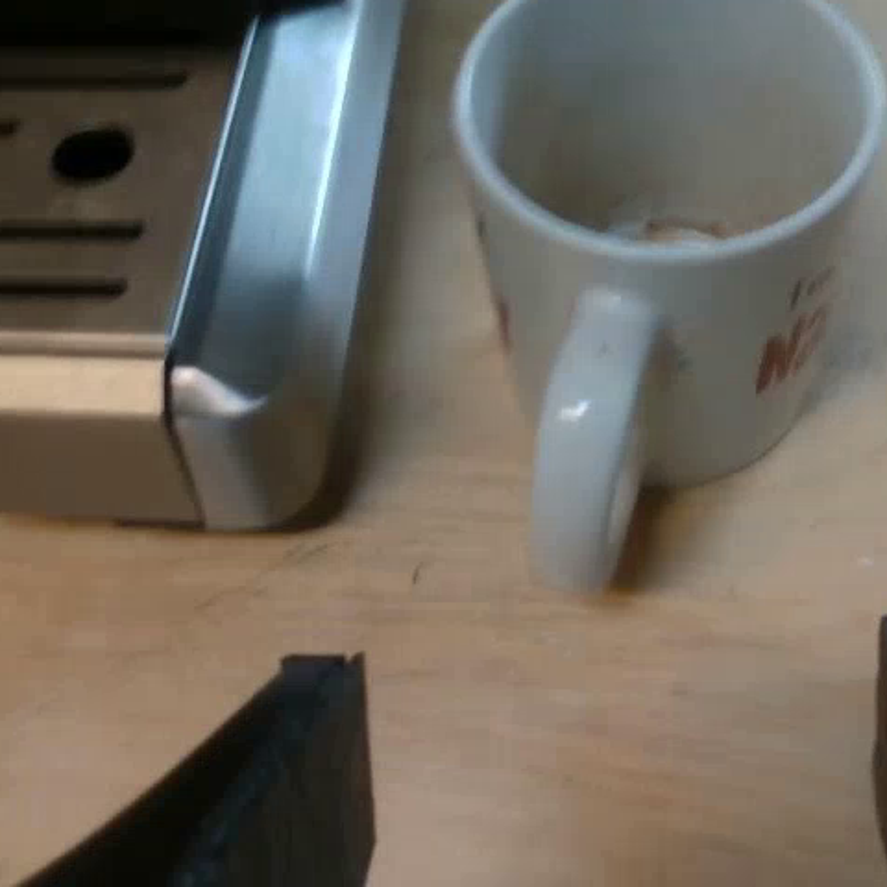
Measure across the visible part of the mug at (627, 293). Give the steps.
Real span ≈ 7.3 cm
Edges: (490, 293), (836, 293)
Span in pixels = 836 - 490 = 346 px
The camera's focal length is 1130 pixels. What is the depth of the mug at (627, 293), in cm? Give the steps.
Distance from the camera = focal length · real span / span in pixels = 1130 · 7.3 / 346 = 23.8 cm
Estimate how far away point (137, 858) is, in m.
0.08
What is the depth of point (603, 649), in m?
0.27
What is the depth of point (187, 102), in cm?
27.1
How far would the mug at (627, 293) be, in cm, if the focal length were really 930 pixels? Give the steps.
Distance from the camera = focal length · real span / span in pixels = 930 · 7.3 / 346 = 19.6 cm
